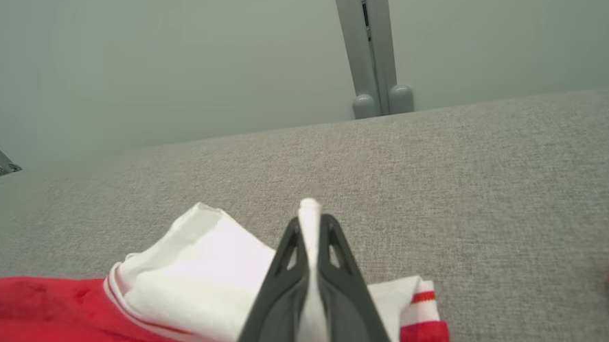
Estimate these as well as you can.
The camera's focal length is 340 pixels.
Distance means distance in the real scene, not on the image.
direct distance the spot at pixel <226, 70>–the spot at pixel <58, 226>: 375 millimetres
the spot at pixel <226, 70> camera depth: 578 millimetres
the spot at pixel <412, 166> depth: 224 millimetres
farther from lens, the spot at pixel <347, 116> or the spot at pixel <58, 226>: the spot at pixel <347, 116>
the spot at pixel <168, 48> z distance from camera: 566 millimetres
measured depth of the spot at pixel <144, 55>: 578 millimetres
